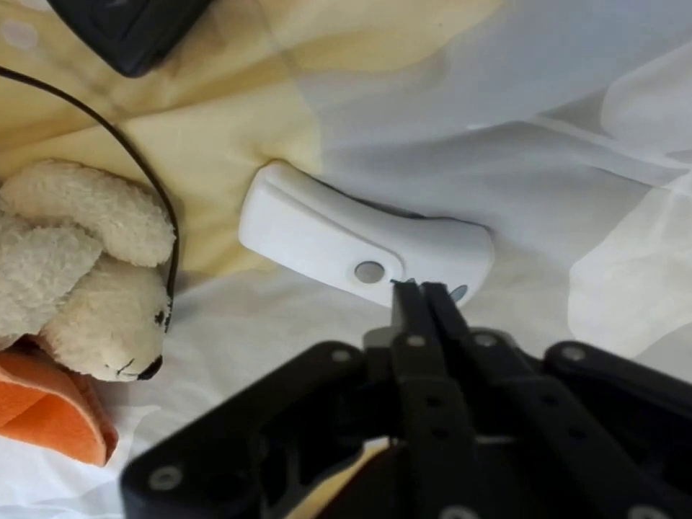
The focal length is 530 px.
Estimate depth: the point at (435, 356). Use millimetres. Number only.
121
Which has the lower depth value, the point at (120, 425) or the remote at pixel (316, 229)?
remote at pixel (316, 229)
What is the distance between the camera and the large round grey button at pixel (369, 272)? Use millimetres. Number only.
266
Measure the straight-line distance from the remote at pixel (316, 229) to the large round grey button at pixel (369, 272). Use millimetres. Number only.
36
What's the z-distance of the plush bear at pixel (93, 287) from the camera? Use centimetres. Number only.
23.7
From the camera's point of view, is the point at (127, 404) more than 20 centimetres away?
Yes
